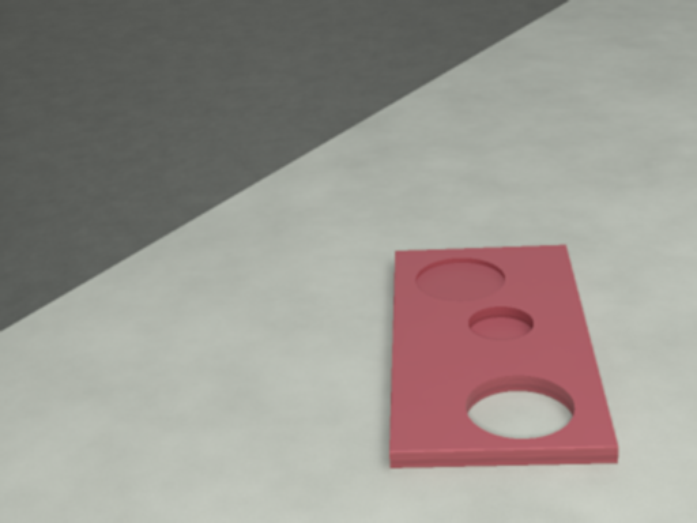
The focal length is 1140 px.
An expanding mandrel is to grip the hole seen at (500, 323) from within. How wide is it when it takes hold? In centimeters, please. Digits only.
3

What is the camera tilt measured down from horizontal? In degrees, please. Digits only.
28

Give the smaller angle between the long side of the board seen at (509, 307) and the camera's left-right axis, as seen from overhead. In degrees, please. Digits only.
87

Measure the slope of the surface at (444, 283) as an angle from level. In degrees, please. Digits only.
0

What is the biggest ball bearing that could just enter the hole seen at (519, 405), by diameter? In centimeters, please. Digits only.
5

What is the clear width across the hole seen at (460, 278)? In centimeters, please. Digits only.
5

